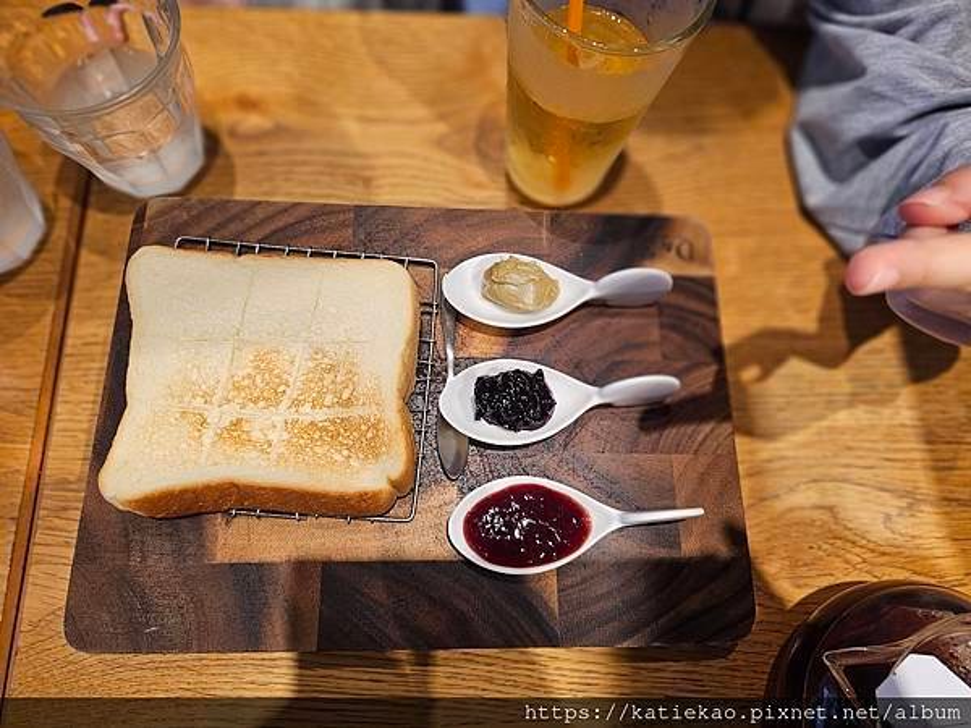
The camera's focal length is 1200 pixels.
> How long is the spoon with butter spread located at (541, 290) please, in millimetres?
It comes to about 105 mm.
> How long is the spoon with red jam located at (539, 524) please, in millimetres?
It comes to about 110 mm.
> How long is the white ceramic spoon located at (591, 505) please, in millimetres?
It comes to about 111 mm.
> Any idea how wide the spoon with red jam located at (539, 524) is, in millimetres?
39 mm wide.
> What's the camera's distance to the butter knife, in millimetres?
About 539 mm from the camera.
